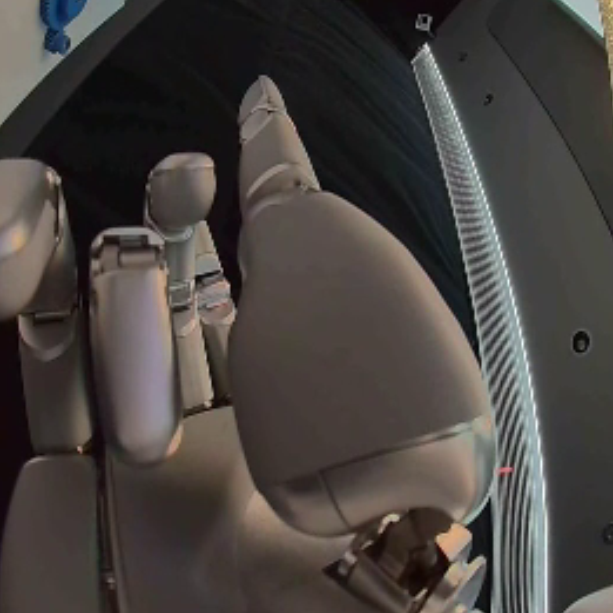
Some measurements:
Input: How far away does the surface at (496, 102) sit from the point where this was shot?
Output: The surface at (496, 102) sits about 1792 mm away.
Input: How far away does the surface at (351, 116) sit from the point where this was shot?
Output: The surface at (351, 116) sits about 1442 mm away.
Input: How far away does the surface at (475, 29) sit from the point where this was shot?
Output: The surface at (475, 29) sits about 2001 mm away.
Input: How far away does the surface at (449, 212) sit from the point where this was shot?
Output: The surface at (449, 212) sits about 1932 mm away.
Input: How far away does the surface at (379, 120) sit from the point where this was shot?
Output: The surface at (379, 120) sits about 1637 mm away.
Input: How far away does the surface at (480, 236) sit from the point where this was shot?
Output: The surface at (480, 236) sits about 1767 mm away.
